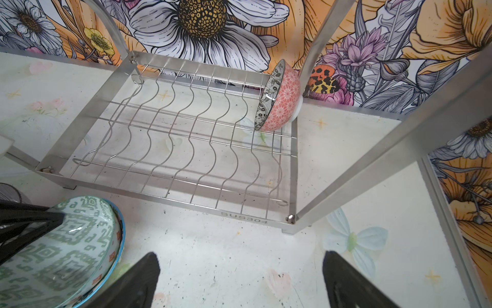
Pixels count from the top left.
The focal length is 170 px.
Which way should the end effector shift to line up with the pink bowl at 284,107, left or right?
=> right
Along the approach direction, how far is the pink bowl at 284,107 past the fingertips? Answer in centimetres.
=> 21.1
